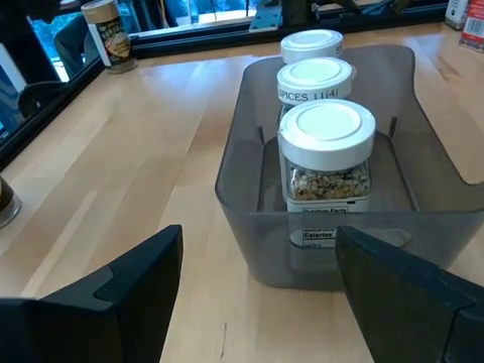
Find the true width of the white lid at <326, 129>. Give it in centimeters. Close to 4.2 cm.
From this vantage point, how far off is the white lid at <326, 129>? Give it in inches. 6.0 in from the camera.
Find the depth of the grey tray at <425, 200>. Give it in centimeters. Around 24.3 cm.
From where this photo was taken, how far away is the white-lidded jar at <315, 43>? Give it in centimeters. 23.0 cm.
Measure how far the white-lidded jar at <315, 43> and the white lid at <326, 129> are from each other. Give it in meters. The distance is about 0.108 m.
